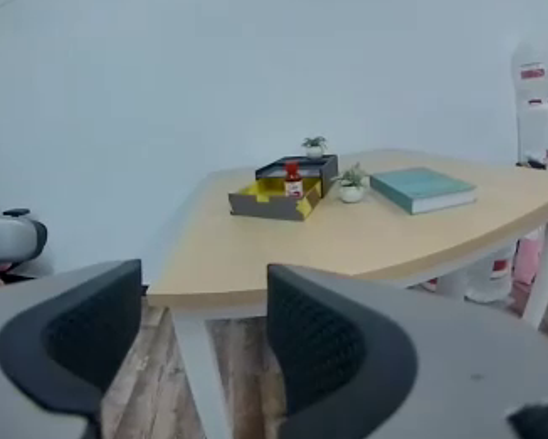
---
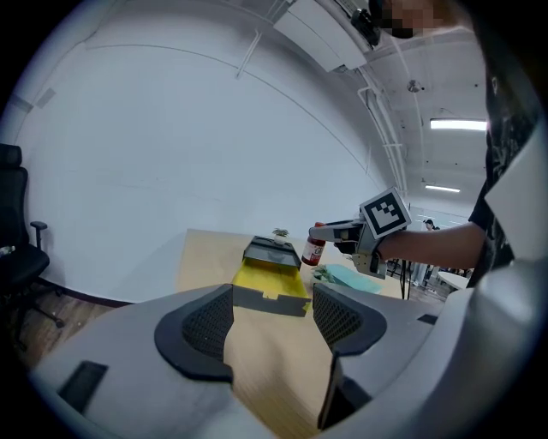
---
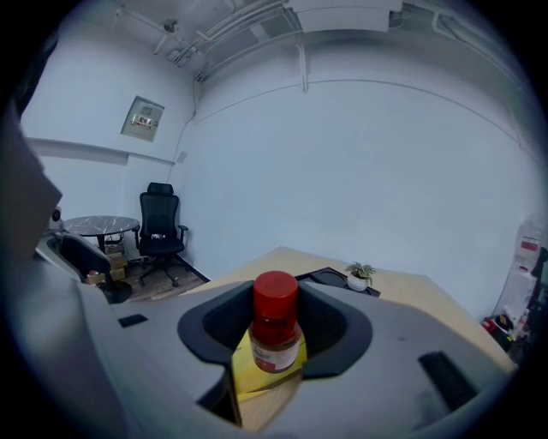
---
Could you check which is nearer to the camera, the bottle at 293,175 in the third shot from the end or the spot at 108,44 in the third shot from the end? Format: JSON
{"answer": "bottle at 293,175 in the third shot from the end"}

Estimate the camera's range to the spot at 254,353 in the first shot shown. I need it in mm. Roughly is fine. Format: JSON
{"answer_mm": 1211}

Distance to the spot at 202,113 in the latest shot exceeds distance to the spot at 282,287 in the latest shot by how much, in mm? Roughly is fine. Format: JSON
{"answer_mm": 1415}

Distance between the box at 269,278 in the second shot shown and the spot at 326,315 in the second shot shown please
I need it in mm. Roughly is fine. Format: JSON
{"answer_mm": 377}

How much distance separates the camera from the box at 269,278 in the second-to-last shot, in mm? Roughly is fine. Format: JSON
{"answer_mm": 421}

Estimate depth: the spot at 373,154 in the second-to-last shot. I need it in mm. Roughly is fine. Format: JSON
{"answer_mm": 2353}

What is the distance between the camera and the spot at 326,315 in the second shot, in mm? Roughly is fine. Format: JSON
{"answer_mm": 74}

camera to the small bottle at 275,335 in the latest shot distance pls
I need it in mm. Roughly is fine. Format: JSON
{"answer_mm": 85}

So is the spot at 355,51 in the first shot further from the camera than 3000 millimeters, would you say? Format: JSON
{"answer": false}

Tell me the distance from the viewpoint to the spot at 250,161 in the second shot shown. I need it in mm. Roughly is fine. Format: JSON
{"answer_mm": 975}

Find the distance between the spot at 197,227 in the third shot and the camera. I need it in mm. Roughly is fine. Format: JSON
{"answer_mm": 1445}

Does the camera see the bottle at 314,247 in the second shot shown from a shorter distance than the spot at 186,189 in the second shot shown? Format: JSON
{"answer": true}

